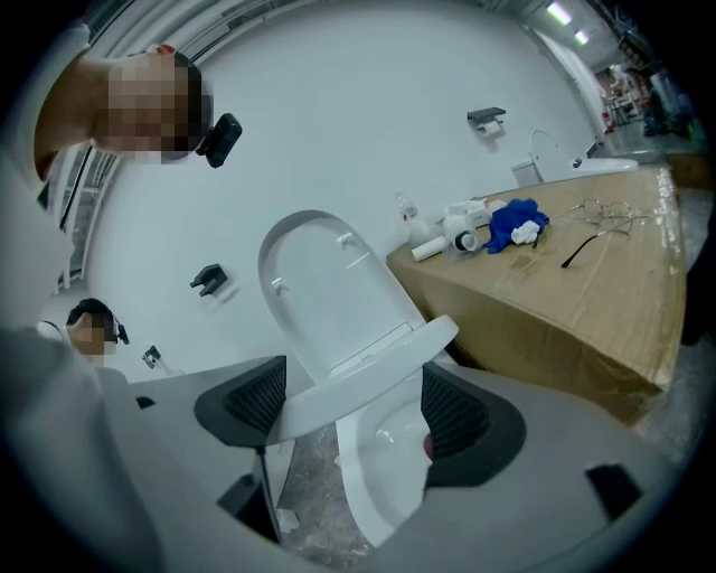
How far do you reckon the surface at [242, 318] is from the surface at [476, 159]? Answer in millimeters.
About 1503 millimeters, straight-line.
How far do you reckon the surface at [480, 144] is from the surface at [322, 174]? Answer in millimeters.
About 868 millimeters, straight-line.
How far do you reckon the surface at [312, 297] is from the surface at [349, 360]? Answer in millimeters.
About 237 millimeters, straight-line.
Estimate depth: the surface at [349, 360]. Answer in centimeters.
Its depth is about 51.5 centimeters.
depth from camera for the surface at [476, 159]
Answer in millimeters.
Approximately 661 millimeters.
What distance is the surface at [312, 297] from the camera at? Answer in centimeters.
Around 51.6 centimeters.
